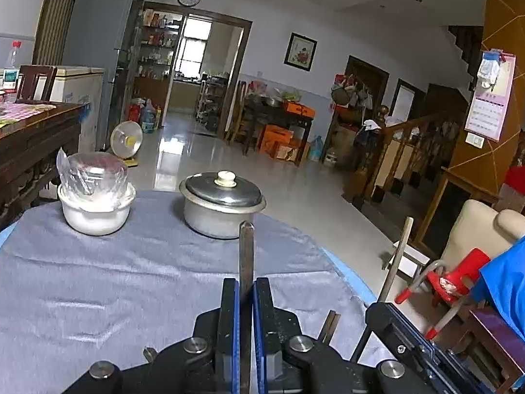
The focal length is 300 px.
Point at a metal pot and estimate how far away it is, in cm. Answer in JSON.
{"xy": [221, 199], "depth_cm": 68.2}
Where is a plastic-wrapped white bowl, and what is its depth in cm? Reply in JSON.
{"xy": [102, 221], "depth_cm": 57.4}
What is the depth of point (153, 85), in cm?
426.7
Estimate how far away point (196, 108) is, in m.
4.94
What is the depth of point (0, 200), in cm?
49.5
